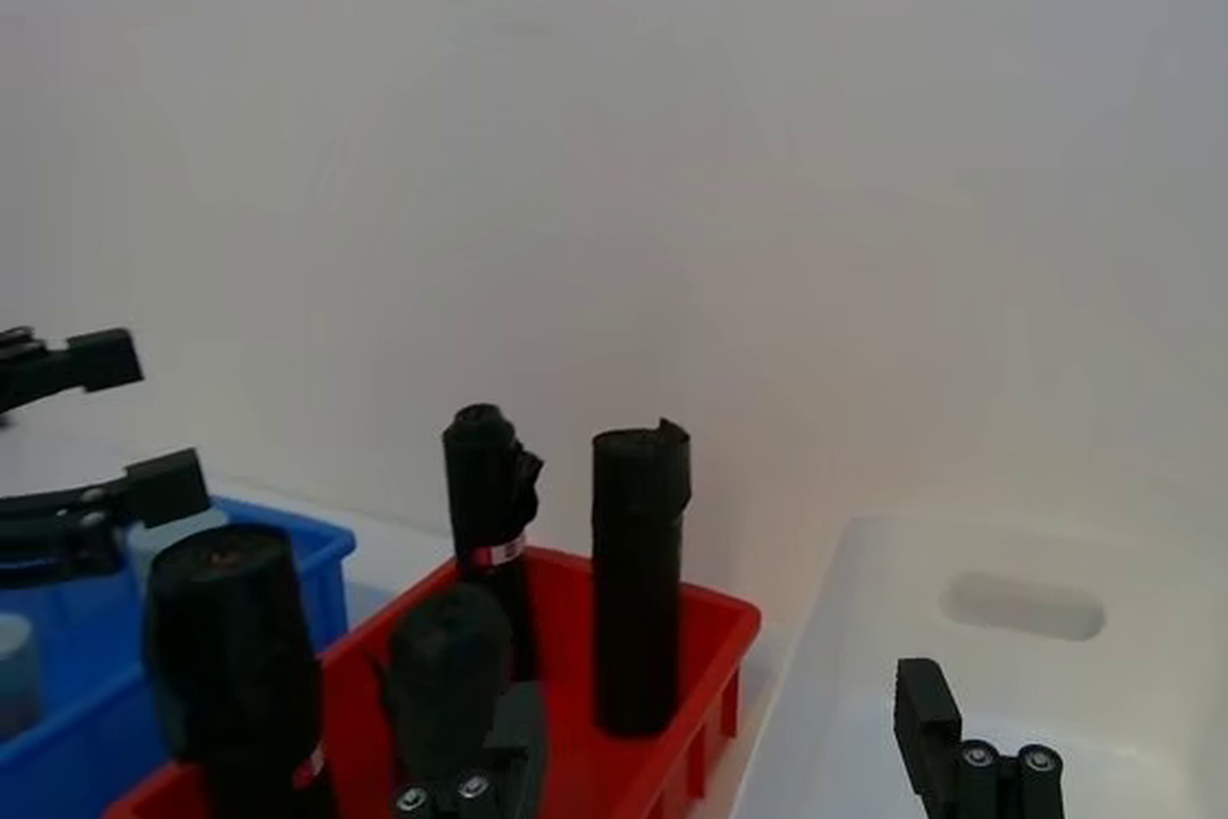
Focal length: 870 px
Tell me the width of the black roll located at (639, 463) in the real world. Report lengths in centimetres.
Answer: about 4.1 centimetres
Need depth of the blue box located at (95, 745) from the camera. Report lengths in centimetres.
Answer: about 37.4 centimetres
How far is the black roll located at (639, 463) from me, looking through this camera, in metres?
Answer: about 0.401 metres
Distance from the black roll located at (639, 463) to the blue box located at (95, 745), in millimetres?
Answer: about 266 millimetres
